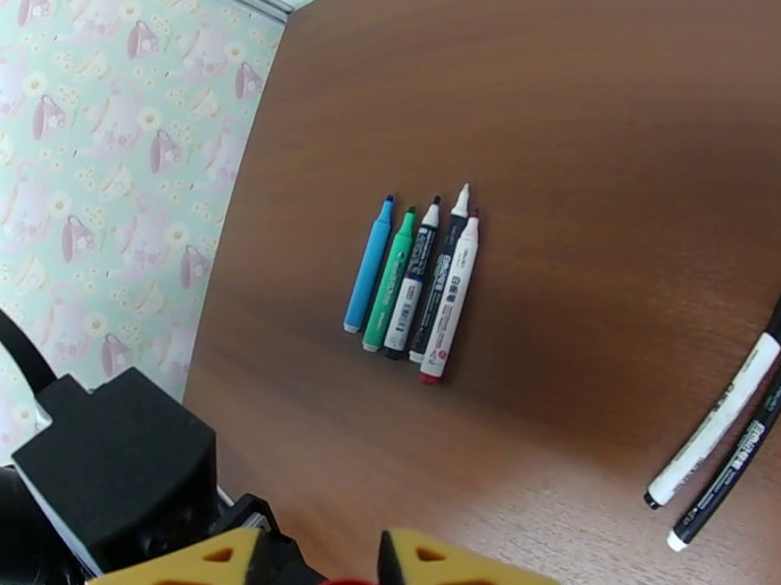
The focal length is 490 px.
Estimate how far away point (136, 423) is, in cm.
10.0
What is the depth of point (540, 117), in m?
0.310
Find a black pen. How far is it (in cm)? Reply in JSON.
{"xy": [709, 495], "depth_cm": 16.9}
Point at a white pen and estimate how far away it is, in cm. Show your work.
Position in the image: (466, 250)
Endpoints: (427, 382), (478, 213)
Span in pixels = √((478 - 427)² + (382 - 213)²) = 177 px
True span ≈ 12.7 cm
Depth = focal length × true span / span in pixels = 490 × 12.7 / 177 = 35.2 cm
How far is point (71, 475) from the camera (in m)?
0.084
